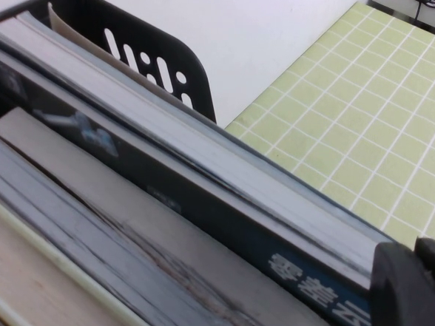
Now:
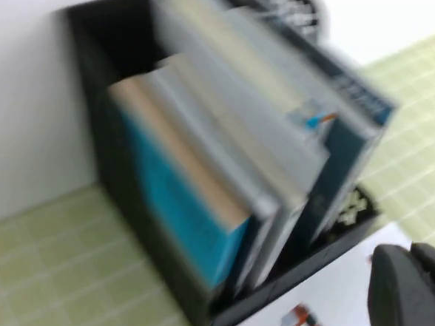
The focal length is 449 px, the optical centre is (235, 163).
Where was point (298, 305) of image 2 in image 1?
out of view
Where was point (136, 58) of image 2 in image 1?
out of view
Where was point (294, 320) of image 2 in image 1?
out of view
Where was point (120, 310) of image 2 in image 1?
out of view
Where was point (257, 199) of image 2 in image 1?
out of view
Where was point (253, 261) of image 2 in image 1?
out of view
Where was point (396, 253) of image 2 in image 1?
on the gripper
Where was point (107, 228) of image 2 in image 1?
out of view
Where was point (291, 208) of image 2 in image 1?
out of view
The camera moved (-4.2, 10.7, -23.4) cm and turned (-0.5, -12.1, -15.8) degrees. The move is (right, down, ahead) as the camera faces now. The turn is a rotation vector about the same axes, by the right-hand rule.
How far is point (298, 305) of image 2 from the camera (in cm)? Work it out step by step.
Match in image 1: out of view, so can't triangulate
Depth by eye ≈ 52.8 cm
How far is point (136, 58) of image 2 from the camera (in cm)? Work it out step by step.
Match in image 1: out of view, so can't triangulate
Depth by eye ≈ 48.9 cm
